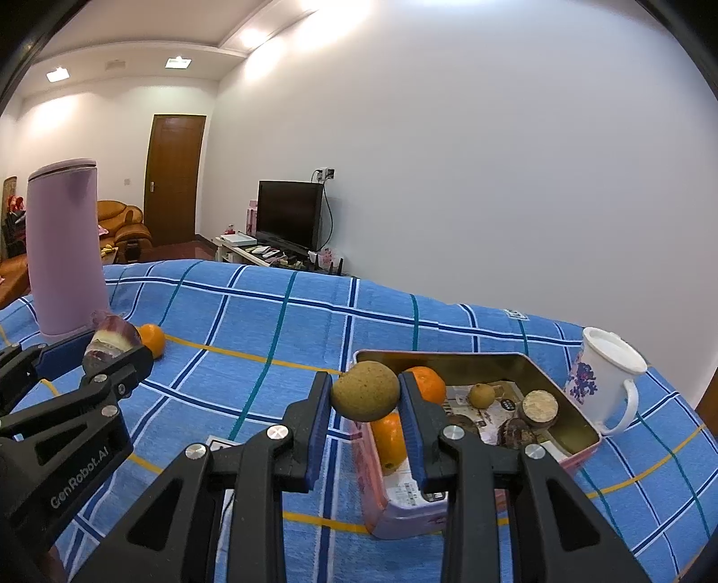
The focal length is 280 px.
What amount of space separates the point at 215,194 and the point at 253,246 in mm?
1851

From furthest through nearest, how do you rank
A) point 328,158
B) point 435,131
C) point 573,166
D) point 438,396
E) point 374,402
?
point 328,158, point 435,131, point 573,166, point 438,396, point 374,402

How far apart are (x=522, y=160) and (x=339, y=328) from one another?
3.839 ft

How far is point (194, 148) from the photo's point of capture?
315.0 cm

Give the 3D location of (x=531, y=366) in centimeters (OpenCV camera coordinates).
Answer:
(18.8, 6.3, 25.9)

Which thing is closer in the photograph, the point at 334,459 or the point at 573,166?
the point at 334,459

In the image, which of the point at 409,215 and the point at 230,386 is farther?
the point at 409,215

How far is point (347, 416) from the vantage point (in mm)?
105

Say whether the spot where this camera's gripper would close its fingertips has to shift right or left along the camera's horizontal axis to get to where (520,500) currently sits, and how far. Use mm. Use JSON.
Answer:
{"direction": "right", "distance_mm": 43}

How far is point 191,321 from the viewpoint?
289 millimetres

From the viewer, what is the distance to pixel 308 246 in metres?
1.751

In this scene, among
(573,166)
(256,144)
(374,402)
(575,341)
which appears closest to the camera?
(374,402)

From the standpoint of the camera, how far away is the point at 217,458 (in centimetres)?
6.7

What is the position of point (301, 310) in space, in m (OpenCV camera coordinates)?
(-0.070, 0.002, 0.317)

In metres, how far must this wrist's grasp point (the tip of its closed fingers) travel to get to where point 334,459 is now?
0.094

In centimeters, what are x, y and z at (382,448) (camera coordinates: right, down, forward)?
(1.4, 9.4, 17.0)

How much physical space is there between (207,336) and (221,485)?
10.16 inches

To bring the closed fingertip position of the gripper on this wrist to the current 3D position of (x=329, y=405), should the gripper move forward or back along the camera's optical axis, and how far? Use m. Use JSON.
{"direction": "back", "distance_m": 0.023}

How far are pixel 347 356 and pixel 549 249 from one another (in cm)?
108.3

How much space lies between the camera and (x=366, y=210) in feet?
5.114

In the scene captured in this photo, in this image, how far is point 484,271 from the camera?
1.182 meters

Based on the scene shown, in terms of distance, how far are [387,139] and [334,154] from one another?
0.428m

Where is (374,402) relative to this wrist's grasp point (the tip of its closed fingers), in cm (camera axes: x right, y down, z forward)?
(0.4, 0.0, -2.6)

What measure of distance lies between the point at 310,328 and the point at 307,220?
1.557 meters

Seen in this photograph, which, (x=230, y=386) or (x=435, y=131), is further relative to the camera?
(x=435, y=131)

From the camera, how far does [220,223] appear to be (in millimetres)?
3076

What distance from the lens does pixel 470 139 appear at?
1.058m
